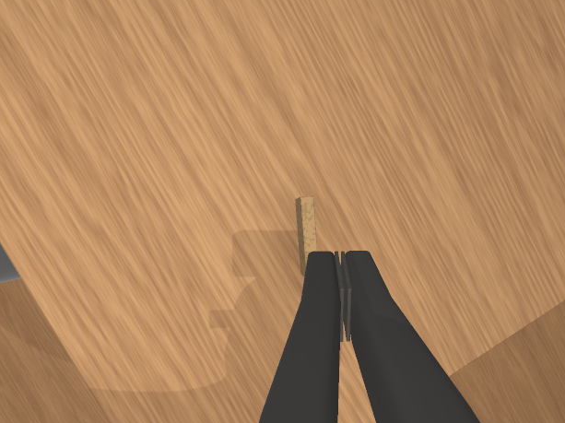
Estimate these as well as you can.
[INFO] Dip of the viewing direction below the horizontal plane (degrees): 84
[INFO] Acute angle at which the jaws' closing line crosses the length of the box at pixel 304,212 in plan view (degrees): 86
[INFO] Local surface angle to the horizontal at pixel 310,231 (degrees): 1
